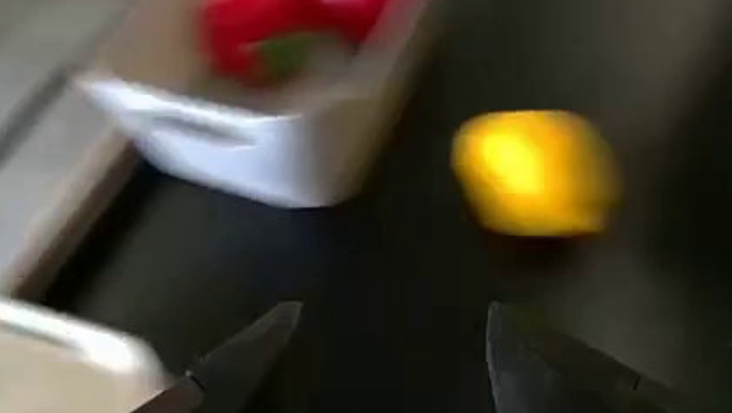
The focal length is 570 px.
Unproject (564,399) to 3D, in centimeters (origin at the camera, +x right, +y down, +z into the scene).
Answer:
(2.6, 2.6, 7.5)

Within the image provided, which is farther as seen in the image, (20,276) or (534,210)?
(20,276)

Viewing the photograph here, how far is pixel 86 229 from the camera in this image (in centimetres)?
31.7

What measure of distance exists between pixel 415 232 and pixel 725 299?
14.0 cm

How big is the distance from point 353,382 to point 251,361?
0.603 feet

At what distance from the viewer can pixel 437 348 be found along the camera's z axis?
0.253 metres

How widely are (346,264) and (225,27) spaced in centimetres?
14.9

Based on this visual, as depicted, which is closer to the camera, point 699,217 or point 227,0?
point 699,217

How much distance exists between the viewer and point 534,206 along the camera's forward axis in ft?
0.839

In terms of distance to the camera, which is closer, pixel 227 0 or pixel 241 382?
pixel 241 382

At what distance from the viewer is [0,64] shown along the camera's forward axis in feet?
6.022

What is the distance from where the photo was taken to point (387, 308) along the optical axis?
26.8 cm

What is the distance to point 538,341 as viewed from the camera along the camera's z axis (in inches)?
3.40

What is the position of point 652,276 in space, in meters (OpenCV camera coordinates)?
(0.129, 0.032, 0.257)

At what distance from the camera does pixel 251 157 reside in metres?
0.277

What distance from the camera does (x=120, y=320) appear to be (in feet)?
0.935

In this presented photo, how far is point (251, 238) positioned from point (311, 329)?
64mm

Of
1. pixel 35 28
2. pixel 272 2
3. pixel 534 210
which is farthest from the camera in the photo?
pixel 35 28

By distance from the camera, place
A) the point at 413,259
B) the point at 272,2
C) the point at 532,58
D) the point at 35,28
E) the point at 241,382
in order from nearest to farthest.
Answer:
the point at 241,382 < the point at 413,259 < the point at 272,2 < the point at 532,58 < the point at 35,28

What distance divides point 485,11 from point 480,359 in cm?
23.2

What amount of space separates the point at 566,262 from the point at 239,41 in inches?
8.23

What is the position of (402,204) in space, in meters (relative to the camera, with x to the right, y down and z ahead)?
(0.019, -0.001, 0.300)

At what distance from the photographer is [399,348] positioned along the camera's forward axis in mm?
256
